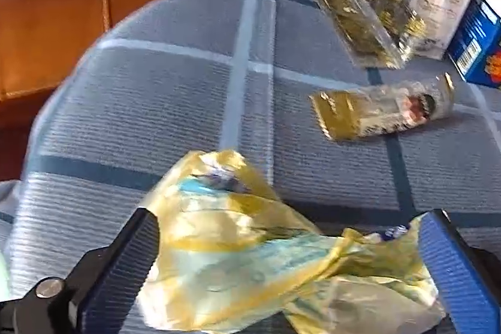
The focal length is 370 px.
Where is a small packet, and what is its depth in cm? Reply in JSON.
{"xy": [365, 112], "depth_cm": 22.9}
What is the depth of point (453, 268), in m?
0.087
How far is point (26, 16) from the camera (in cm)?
60.1
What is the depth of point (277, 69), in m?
0.256
